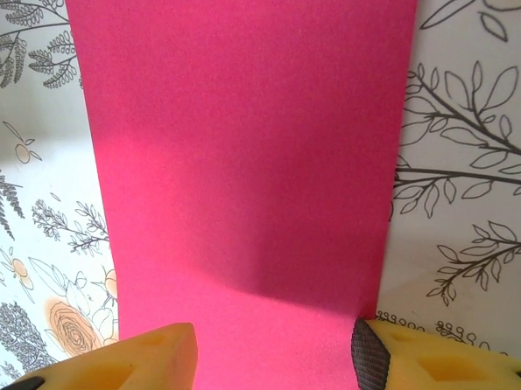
Going by the hand-eye camera, the hand must shift toward the paper at <245, 114> up.
Relative to the camera, the paper at <245, 114> sits at a depth of 3 inches.
